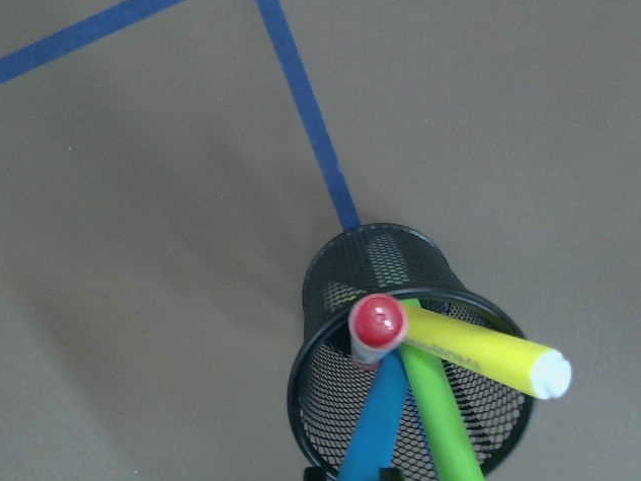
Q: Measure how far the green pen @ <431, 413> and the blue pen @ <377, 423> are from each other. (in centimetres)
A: It's about 2.1 cm.
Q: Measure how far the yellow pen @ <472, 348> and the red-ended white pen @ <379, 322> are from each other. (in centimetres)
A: It's about 3.9 cm.
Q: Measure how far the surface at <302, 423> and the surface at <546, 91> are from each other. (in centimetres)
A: It's about 19.1 cm.
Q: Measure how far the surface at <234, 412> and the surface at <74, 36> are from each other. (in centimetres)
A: It's about 21.8 cm.
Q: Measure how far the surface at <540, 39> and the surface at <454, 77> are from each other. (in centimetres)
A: It's about 4.3 cm.
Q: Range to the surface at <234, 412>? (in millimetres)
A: The camera is 282 mm from the surface at <234, 412>.
